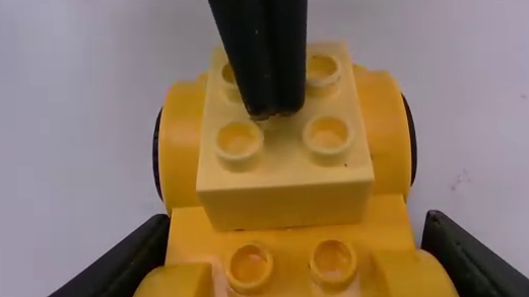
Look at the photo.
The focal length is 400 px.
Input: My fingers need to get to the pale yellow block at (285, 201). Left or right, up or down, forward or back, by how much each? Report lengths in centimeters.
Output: Left 0.2cm, up 1.8cm, back 0.9cm.
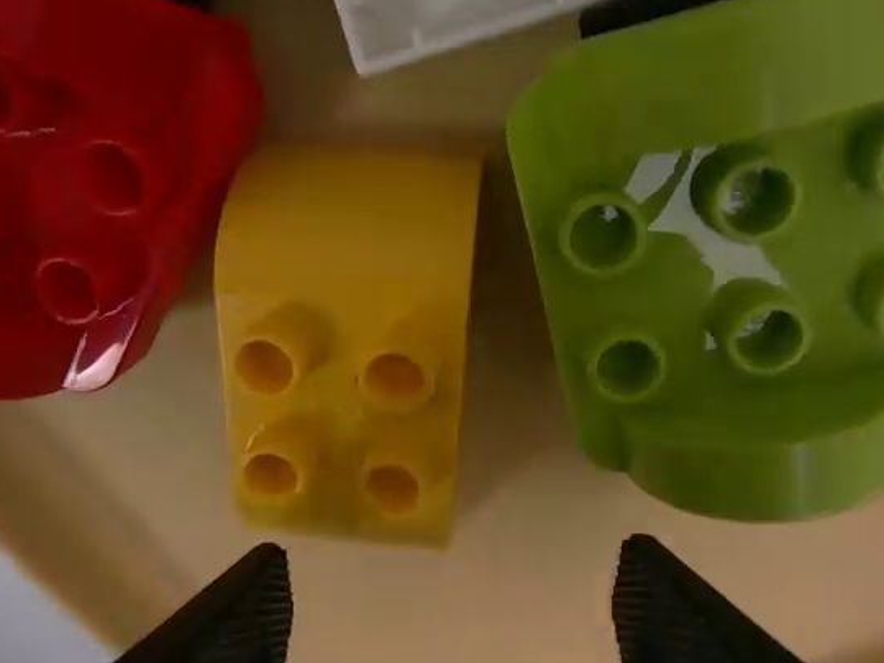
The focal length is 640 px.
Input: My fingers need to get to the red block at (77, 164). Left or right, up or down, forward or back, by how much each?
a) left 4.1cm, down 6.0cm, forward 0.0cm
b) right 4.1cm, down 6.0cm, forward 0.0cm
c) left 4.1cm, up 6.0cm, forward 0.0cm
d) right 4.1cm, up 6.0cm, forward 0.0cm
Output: c)
